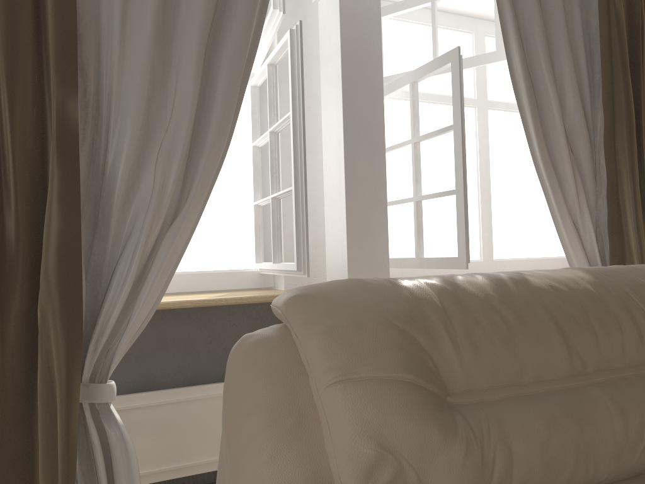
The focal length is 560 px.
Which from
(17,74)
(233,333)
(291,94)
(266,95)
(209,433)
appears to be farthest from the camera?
(266,95)

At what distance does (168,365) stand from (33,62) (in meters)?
1.31

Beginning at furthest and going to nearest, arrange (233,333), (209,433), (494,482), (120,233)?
(233,333), (209,433), (120,233), (494,482)

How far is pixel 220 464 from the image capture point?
1.25m

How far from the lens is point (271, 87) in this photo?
2.30 meters

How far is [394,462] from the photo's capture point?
955 millimetres

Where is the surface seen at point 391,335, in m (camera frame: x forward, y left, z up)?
(1.08, -0.13, -0.18)

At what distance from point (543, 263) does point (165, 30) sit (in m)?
2.61

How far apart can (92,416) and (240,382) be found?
2.19 ft

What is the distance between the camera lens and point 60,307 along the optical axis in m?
1.44

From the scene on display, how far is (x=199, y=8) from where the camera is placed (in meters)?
1.67

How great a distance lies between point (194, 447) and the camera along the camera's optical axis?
7.36 ft

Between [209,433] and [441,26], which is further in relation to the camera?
[441,26]

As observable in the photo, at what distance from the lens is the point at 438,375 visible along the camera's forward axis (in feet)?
3.59

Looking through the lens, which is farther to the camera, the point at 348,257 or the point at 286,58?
the point at 286,58

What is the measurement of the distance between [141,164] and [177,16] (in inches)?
18.6

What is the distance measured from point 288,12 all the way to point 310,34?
14 cm

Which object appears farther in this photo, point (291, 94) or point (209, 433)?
point (209, 433)

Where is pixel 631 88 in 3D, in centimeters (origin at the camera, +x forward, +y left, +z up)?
(233, -129, 64)

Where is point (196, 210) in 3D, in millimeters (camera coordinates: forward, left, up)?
(1672, 378, 93)

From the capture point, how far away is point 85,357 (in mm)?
1607

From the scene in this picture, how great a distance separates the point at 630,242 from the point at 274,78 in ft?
5.36

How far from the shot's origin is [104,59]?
158 cm
